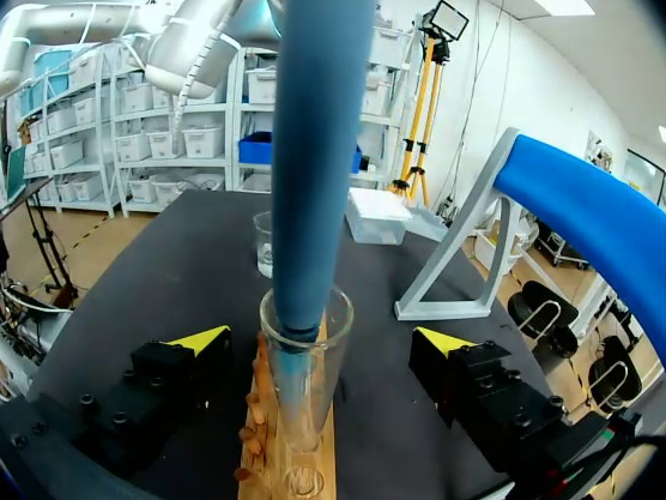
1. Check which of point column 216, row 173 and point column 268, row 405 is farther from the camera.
Point column 216, row 173
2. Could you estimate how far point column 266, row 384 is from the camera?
Approx. 0.191 m
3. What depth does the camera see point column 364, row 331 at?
Approx. 0.307 m
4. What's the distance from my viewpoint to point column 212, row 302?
Approx. 0.307 m
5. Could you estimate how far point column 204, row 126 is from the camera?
Approx. 1.752 m
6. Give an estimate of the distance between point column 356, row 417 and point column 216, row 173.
Approx. 2.112 m
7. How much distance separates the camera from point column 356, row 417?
Approx. 0.208 m
